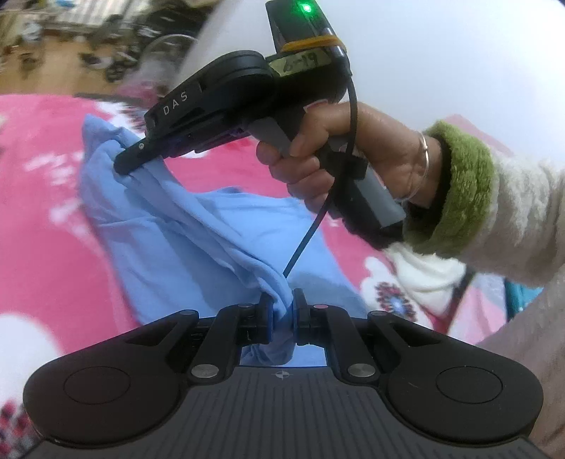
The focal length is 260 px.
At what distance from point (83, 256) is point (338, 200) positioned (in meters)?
0.228

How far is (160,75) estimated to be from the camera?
4.035 ft

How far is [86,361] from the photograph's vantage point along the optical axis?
5.2 centimetres

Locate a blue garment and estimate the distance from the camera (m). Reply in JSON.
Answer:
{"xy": [184, 247], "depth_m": 0.193}

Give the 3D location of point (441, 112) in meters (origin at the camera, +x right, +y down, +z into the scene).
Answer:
(0.726, -0.555, 0.985)

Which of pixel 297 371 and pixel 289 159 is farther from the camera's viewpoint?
pixel 289 159

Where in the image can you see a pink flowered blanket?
[46,226]

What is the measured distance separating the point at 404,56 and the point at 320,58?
127.7cm

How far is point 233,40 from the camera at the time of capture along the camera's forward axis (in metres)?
1.074

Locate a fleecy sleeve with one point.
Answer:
[494,219]

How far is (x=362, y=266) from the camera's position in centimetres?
50.8

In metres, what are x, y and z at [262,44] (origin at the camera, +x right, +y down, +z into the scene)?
(-0.123, -0.987, 1.137)

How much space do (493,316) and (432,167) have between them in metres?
0.461

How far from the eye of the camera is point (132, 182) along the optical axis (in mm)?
202

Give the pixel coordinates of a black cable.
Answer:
(325, 205)

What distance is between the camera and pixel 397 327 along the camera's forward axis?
84mm

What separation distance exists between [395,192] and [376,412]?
0.153 m

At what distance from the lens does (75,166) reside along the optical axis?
9.28 inches

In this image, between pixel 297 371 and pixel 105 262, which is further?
pixel 105 262

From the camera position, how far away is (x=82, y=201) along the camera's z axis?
219 mm

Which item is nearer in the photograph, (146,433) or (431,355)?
(146,433)
